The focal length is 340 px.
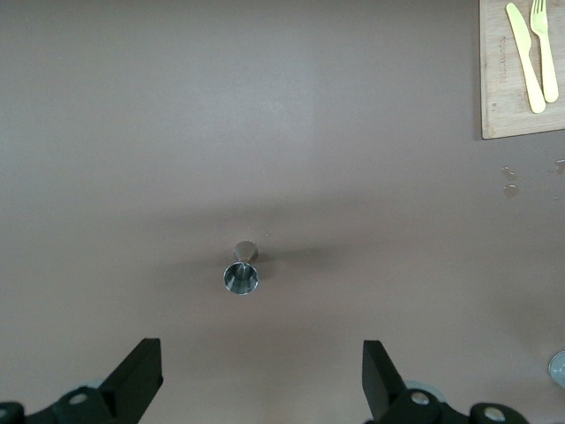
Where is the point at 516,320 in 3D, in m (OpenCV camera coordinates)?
(0.438, 0.197, 0.641)

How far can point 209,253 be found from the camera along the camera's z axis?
1.889 feet

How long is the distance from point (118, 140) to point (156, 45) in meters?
0.153

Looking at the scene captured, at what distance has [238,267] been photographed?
0.485 m

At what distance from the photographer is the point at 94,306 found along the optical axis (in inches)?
22.89

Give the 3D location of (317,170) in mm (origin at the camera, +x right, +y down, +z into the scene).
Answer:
(52, -75, 558)

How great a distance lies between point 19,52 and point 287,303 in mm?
562

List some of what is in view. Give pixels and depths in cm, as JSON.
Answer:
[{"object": "silvery jigger", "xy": [241, 271], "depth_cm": 48.4}]

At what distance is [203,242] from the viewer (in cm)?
57.1

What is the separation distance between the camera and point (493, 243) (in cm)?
60.4

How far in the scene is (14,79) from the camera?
1.641 ft

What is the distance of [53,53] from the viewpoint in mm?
496

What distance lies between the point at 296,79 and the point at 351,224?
250 mm

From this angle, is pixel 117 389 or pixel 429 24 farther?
pixel 429 24

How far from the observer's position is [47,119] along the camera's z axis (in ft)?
1.688

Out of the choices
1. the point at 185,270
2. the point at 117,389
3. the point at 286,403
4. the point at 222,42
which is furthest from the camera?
the point at 286,403

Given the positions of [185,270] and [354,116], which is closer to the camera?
[354,116]

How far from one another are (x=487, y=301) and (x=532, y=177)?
0.236 m
